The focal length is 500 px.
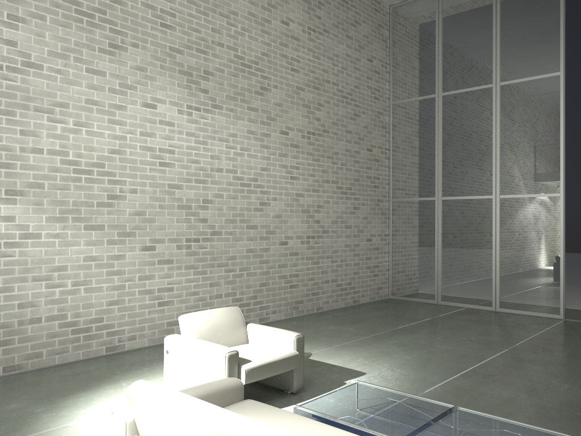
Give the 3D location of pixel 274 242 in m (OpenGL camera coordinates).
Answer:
(-0.25, -0.37, -7.80)

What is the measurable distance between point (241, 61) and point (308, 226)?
9.31ft

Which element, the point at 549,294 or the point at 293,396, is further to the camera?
the point at 549,294

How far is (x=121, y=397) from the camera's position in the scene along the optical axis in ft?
14.4

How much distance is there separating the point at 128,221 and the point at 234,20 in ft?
10.9

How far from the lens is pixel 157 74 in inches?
246

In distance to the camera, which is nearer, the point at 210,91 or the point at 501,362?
the point at 501,362

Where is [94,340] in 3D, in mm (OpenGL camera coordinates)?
(-2200, -1379, -5647)

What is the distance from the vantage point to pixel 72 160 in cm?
547

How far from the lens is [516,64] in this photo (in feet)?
28.4

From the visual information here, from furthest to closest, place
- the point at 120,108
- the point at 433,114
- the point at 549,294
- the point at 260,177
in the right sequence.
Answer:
1. the point at 433,114
2. the point at 549,294
3. the point at 260,177
4. the point at 120,108

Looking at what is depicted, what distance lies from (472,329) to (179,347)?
475 cm

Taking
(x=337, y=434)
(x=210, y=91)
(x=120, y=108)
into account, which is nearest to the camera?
(x=337, y=434)

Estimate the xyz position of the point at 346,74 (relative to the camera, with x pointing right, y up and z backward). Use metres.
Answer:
(1.02, 2.63, -9.22)

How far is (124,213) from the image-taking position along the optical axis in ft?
19.4

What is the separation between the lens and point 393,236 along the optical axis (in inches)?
402

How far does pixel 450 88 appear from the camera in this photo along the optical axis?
9.44m

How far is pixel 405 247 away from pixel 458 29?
13.9ft

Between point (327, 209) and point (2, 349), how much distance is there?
537cm

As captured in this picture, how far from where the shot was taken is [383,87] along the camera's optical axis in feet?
33.3

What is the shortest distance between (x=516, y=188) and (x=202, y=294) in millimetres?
5593

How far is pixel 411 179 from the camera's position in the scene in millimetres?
9971

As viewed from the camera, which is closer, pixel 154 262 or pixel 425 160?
pixel 154 262
